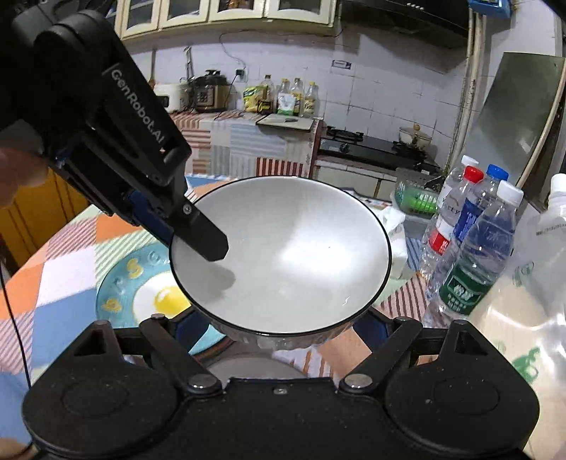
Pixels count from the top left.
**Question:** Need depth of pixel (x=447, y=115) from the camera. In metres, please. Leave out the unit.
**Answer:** 1.29

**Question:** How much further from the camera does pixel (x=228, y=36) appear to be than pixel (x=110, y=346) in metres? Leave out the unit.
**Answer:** 1.26

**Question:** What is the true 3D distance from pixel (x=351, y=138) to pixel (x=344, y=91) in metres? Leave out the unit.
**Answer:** 0.38

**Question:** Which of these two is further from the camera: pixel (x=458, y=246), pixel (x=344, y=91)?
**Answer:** pixel (x=344, y=91)

